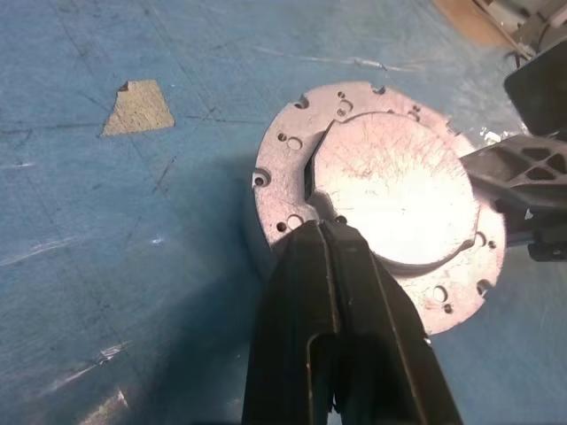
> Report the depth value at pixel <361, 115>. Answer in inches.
Roughly 4.8 in from the viewpoint.
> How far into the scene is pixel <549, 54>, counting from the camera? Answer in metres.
0.174 m from the camera.
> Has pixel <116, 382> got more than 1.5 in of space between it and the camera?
Yes
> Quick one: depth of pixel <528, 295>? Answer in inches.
Close to 9.4 in.
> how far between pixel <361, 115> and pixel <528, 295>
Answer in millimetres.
It comes to 205 mm.
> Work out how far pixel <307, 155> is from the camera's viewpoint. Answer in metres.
0.116 m from the camera.
